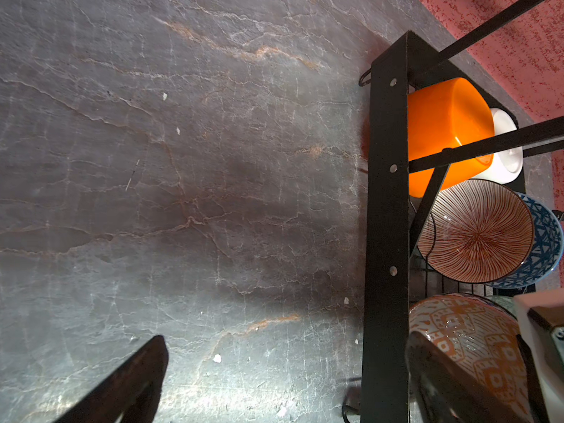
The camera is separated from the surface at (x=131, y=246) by 7 inches.
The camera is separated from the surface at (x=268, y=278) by 9 inches.
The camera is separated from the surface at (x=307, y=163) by 10 inches.
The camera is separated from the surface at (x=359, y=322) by 11 inches.
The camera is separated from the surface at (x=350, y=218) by 11 inches.
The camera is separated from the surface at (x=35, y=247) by 6 inches.
